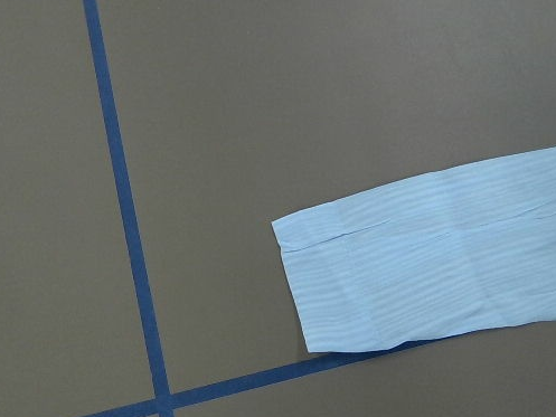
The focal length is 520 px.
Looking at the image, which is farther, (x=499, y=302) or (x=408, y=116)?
(x=408, y=116)

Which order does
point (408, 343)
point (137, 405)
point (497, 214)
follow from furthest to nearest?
point (497, 214)
point (408, 343)
point (137, 405)

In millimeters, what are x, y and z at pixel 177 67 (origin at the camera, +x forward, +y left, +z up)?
(404, 78, 109)

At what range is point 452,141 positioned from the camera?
1.344ft

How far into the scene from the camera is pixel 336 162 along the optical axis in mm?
398

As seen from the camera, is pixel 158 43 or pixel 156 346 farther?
pixel 158 43

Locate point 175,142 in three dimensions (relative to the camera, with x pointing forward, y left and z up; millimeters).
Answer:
(390, 77, 49)

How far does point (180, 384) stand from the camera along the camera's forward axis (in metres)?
0.35

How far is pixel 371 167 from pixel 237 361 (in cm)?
17.5

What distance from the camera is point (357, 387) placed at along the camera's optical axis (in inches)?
14.24

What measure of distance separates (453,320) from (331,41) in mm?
235

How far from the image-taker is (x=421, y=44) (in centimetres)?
42.7

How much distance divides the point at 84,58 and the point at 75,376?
0.767ft

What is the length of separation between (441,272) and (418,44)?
186 mm

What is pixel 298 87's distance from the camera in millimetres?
409

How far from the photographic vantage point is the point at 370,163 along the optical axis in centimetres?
40.0

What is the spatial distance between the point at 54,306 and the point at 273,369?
6.20 inches

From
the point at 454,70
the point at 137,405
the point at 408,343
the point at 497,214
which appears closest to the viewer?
the point at 137,405

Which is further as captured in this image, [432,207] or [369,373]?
[432,207]

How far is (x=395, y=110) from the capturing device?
1.350 ft

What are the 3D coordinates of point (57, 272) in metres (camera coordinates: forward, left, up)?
(0.362, 0.154, -0.045)

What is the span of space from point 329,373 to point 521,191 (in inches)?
8.02

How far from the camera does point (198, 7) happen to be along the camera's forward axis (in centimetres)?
41.7
